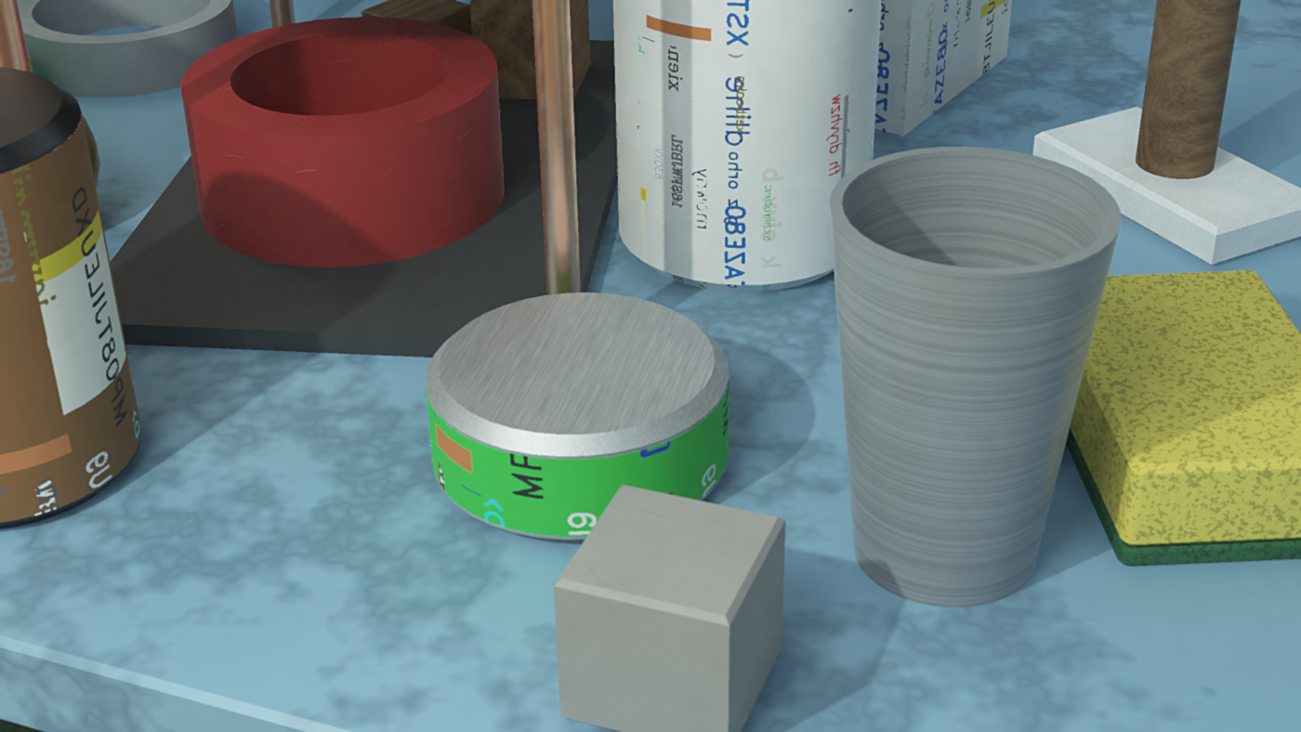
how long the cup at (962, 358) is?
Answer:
116 mm
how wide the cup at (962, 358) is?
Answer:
59 mm
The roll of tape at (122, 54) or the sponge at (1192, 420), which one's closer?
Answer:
the sponge
